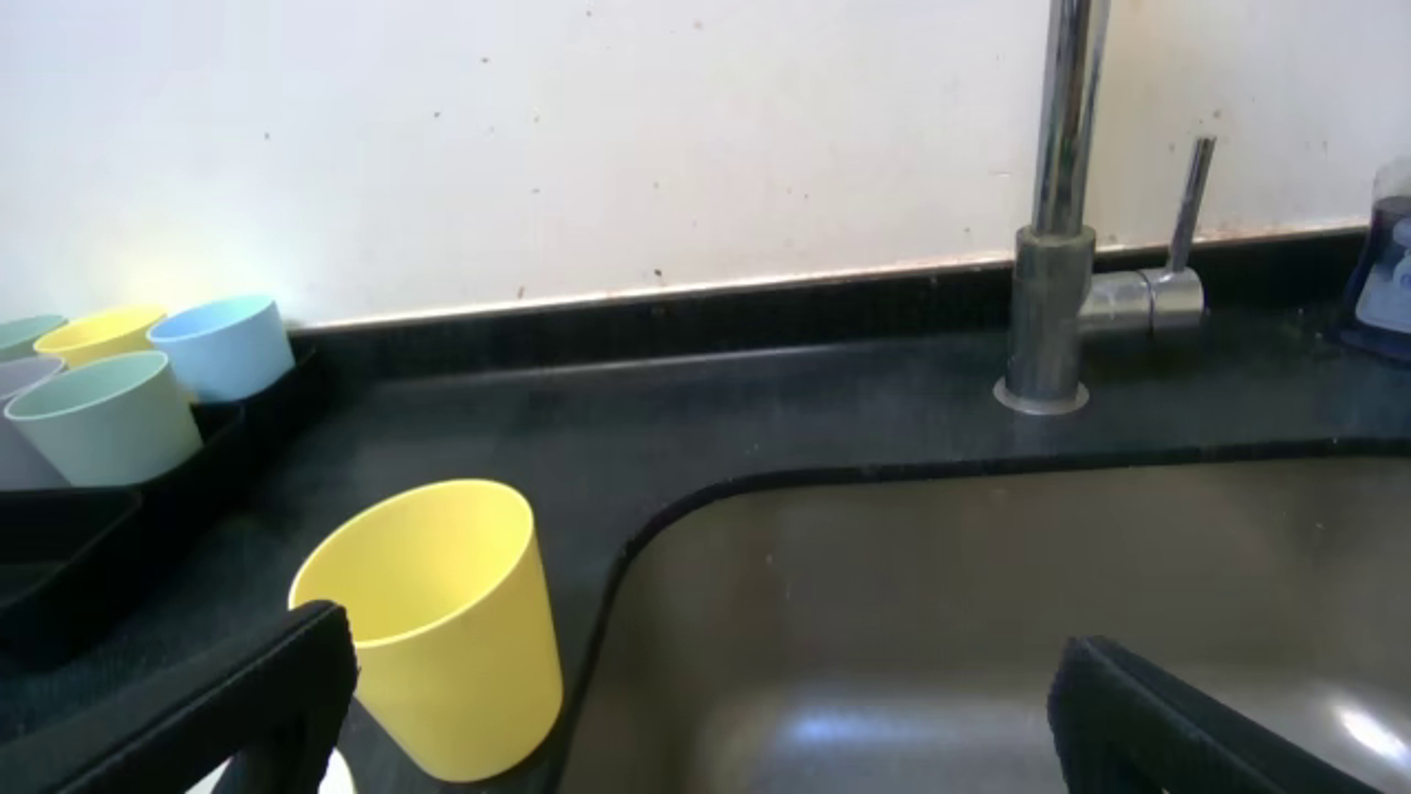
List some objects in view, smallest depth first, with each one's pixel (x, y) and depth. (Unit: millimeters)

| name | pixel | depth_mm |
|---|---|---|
| yellow cup | [442, 587] | 272 |
| black tray | [76, 561] | 333 |
| metal faucet | [1057, 298] | 369 |
| light green cup | [120, 420] | 387 |
| dark soap bottle | [1374, 316] | 404 |
| metal sink | [900, 636] | 422 |
| light blue cup | [232, 347] | 464 |
| yellow cup | [122, 329] | 510 |

